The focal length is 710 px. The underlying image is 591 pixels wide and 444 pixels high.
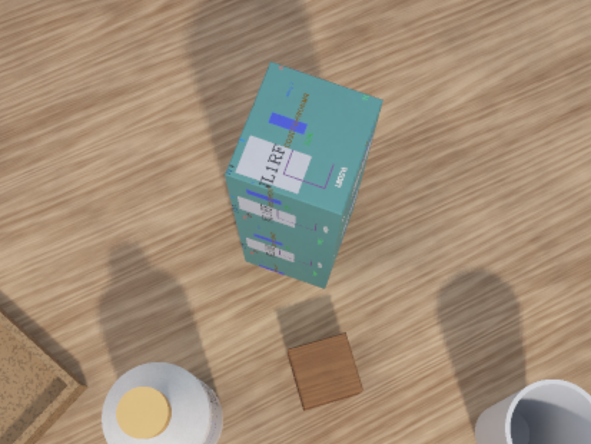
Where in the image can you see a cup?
(544, 431)

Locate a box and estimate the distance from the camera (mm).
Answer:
(299, 172), 398 mm

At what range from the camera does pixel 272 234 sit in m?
0.476

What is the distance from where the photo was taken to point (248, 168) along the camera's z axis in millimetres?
399

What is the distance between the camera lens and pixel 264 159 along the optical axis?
0.400 meters

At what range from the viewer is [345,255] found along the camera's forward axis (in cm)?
58.3

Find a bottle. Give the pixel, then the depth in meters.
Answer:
(160, 417), 0.405 meters

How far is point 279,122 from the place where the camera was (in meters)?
0.407

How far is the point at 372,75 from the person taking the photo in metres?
0.633

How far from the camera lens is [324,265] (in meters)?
0.505

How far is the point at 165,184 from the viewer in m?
0.600
